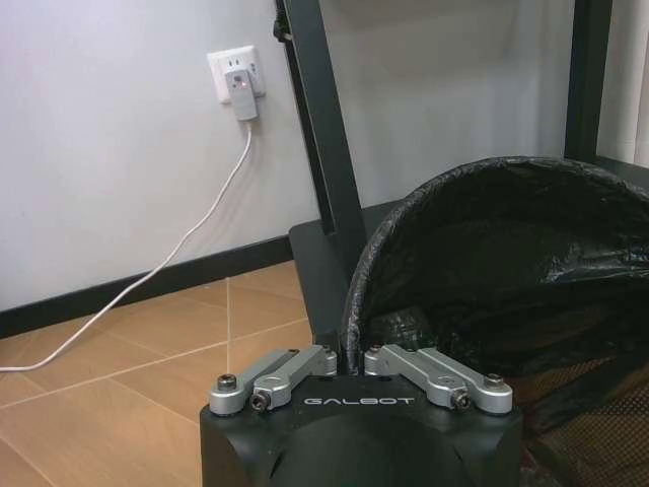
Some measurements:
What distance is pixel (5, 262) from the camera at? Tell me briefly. From the lens, pixel (5, 262) is about 77.1 cm away.
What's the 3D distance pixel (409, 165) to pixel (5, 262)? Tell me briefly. Straight-line distance, pixel (409, 165) to pixel (5, 262): 84.0 cm.
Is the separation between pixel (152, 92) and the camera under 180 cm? yes
